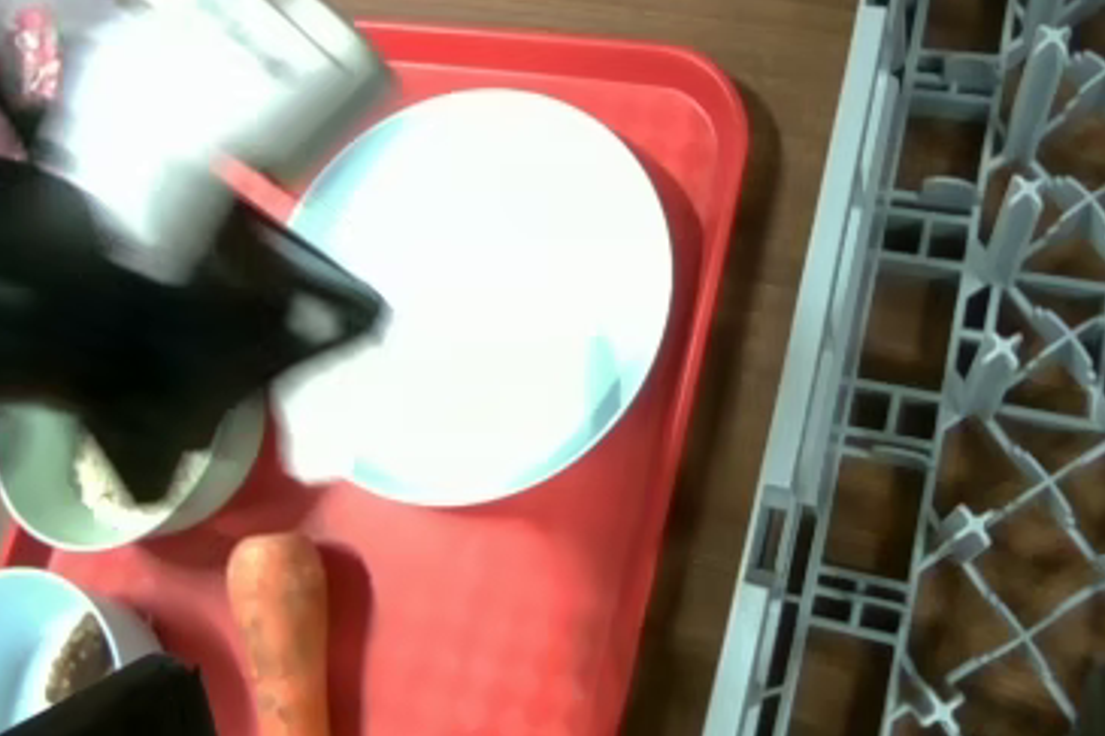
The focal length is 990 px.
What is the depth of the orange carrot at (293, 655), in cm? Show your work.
True size ≈ 3.0 cm
Edges: (246, 663), (324, 650)
Size in the image = √((324 - 246)² + (663 - 650)²) = 79 px
Depth = focal length · true size / size in the image = 990 · 3.0 / 79 = 37.6 cm
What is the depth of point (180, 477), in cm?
24.6
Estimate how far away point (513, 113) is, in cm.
44.6
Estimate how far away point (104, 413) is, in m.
0.24
